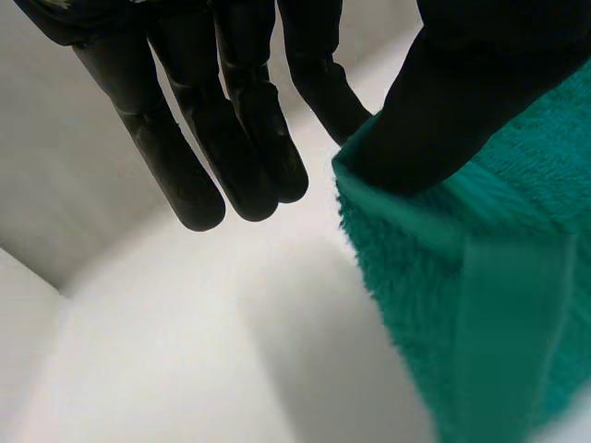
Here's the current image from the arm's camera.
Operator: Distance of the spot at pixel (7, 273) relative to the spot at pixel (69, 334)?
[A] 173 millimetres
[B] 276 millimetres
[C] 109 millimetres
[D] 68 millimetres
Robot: A
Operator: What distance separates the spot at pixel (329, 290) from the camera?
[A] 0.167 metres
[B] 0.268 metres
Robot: B
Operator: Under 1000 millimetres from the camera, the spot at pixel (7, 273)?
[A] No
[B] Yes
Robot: B
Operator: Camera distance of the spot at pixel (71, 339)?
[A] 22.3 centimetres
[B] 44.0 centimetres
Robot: B
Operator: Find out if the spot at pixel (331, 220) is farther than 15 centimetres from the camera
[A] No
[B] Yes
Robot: B
